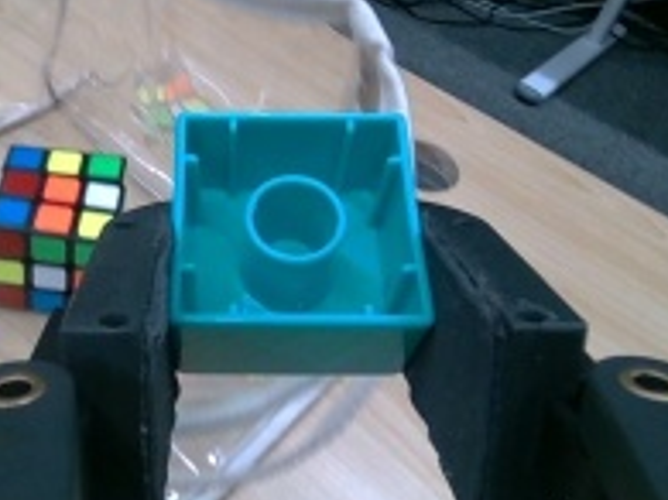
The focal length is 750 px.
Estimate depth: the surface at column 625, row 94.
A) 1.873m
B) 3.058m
A
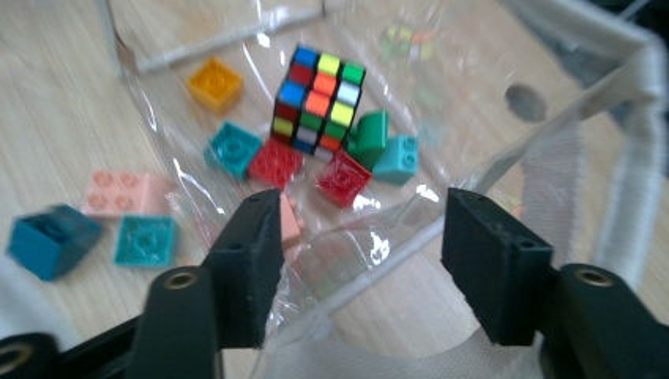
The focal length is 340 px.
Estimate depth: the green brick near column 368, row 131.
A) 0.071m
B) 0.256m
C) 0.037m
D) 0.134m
B
